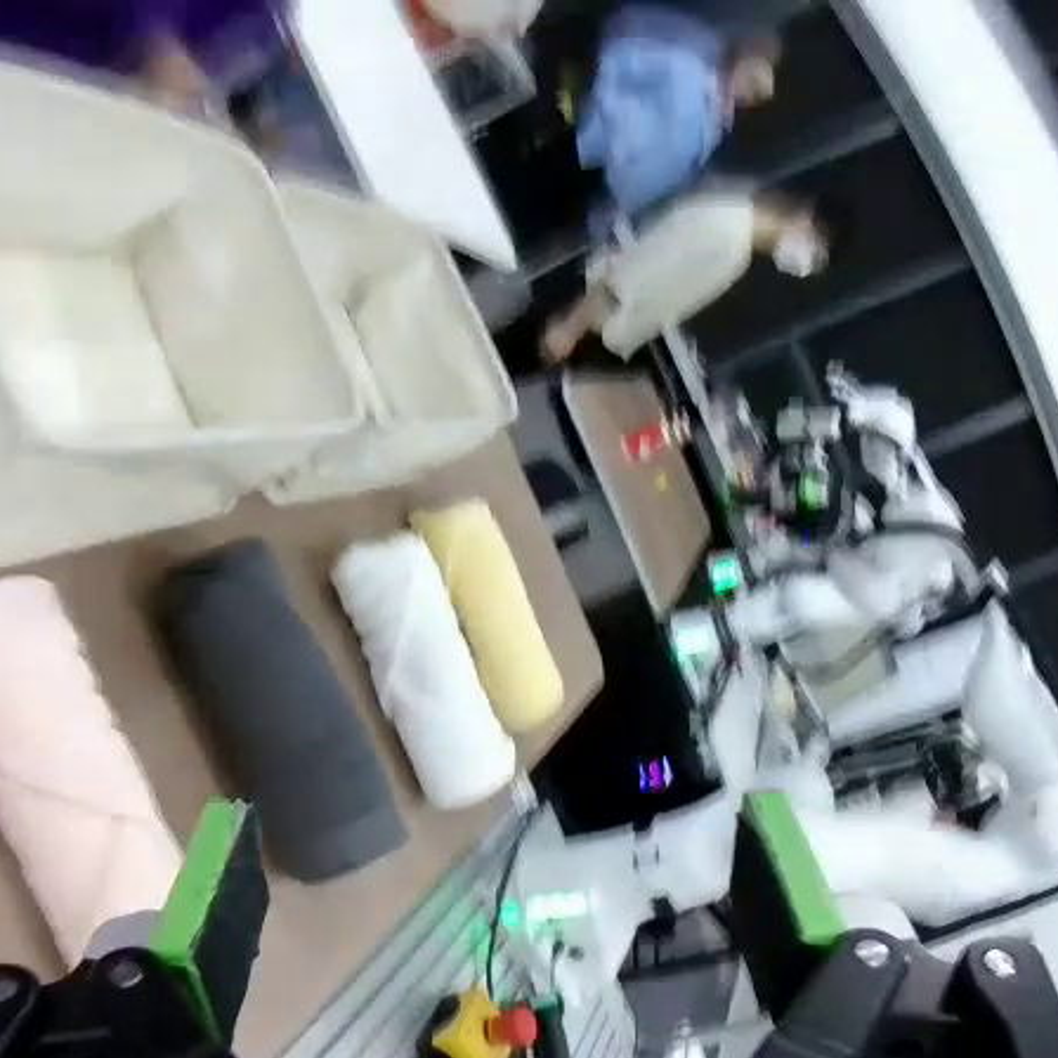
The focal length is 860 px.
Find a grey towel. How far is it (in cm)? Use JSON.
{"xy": [286, 730], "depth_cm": 47.4}
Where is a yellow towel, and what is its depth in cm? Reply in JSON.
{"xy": [518, 667], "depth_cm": 80.8}
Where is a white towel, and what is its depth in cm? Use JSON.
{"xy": [390, 589], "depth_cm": 63.3}
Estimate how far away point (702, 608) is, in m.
2.215
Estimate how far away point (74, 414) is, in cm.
48.1
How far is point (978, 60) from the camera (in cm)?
308.0
